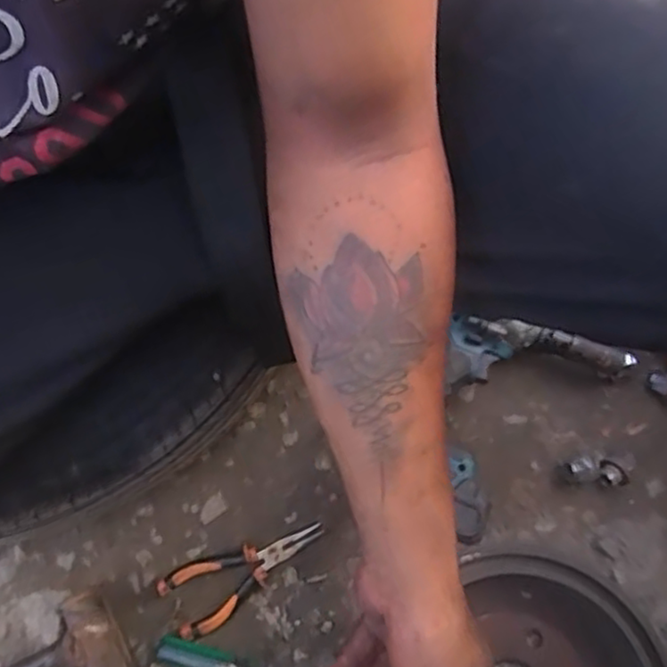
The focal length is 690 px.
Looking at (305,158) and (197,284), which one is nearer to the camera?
(305,158)

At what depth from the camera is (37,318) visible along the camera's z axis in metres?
0.39

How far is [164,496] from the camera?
0.65 m

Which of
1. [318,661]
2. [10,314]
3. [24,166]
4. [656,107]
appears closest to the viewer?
[656,107]

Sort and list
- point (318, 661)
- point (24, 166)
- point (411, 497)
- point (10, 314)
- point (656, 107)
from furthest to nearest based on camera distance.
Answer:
1. point (318, 661)
2. point (10, 314)
3. point (411, 497)
4. point (24, 166)
5. point (656, 107)

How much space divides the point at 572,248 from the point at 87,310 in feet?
0.86

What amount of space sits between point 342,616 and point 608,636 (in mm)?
223

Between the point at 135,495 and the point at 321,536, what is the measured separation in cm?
17.9

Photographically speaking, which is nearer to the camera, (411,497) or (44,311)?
(411,497)

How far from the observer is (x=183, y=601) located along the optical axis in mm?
615

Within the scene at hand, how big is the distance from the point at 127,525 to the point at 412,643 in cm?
36.5

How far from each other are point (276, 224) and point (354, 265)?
0.158 feet

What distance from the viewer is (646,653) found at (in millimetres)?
546

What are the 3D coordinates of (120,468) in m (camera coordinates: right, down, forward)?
(-0.151, 0.096, 0.488)

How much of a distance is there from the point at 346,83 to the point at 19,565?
1.802 feet

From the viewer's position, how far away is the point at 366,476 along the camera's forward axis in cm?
35.2

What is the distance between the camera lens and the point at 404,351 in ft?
1.07

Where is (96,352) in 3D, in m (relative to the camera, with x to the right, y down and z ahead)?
(-0.136, 0.011, 0.395)

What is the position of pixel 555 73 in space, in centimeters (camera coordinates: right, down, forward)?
(9.1, -10.7, 28.2)

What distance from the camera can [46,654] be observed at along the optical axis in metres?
0.57

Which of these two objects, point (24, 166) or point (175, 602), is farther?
point (175, 602)

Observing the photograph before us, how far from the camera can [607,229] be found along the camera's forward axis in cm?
28.0

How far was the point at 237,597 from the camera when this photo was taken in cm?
60.6
